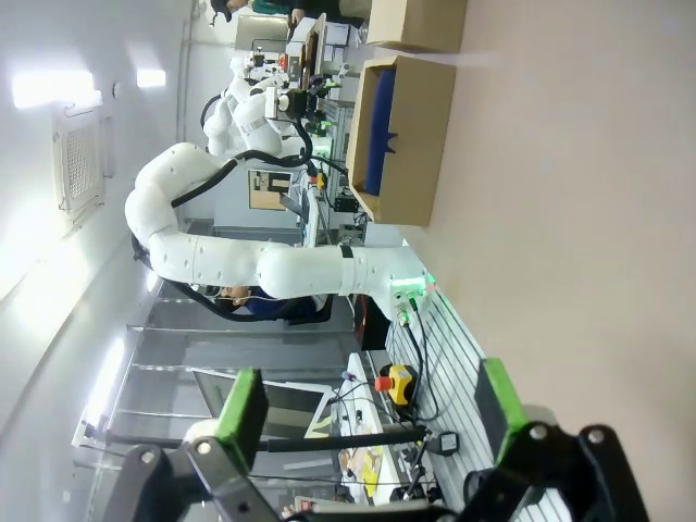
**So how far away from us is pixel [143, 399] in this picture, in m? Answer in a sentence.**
It's roughly 2.94 m from the lens.

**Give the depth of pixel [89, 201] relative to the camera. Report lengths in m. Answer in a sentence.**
The camera is 2.52 m from pixel [89, 201].

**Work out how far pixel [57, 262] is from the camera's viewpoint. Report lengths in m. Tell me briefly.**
Around 2.09 m.

